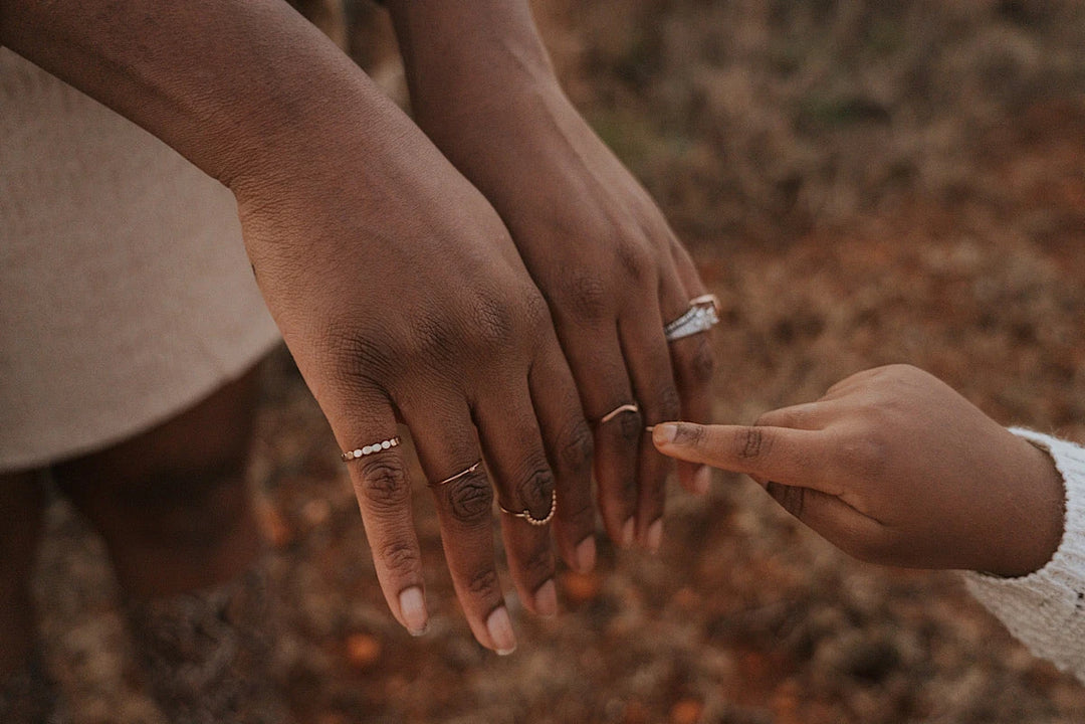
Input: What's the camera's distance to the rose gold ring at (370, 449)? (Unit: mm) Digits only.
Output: 417
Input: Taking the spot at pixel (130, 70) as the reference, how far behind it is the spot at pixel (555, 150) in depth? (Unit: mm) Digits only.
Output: 65
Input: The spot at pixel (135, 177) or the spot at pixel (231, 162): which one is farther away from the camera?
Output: spot at pixel (135, 177)
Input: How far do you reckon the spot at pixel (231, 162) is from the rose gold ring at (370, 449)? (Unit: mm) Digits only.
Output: 93
